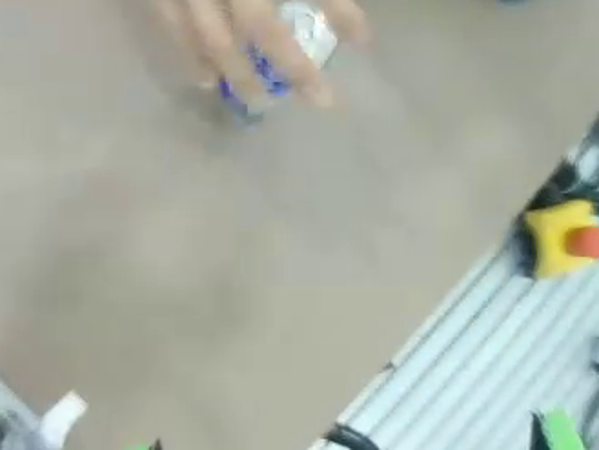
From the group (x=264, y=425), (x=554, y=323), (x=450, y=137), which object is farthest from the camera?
(x=554, y=323)

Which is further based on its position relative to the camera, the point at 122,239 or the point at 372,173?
the point at 372,173

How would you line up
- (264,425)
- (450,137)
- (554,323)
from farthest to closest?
(554,323)
(450,137)
(264,425)

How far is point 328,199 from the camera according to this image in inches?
20.75

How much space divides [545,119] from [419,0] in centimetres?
16.6

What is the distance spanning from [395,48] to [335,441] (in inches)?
15.95

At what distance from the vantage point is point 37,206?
45.6 centimetres

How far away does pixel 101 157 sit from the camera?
0.471 meters

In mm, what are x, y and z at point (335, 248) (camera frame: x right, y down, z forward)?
(29, 19, 529)

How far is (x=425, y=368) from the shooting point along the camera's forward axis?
709 mm

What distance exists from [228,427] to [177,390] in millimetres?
50

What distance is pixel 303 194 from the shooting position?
52.0 cm

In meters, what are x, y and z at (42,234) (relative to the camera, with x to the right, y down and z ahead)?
(-0.187, 0.006, 0.457)

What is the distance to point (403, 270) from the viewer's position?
54.8 centimetres

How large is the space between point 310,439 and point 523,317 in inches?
13.85

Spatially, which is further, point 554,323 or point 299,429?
point 554,323

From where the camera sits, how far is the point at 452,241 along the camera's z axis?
56.3 centimetres

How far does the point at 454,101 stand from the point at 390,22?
0.089 metres

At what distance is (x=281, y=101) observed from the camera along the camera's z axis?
1.690 ft

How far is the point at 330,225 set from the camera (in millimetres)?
528

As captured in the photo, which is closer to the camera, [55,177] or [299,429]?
[55,177]

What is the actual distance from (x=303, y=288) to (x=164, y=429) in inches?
6.07

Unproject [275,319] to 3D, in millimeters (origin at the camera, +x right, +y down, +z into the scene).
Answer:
(-19, 74, 512)
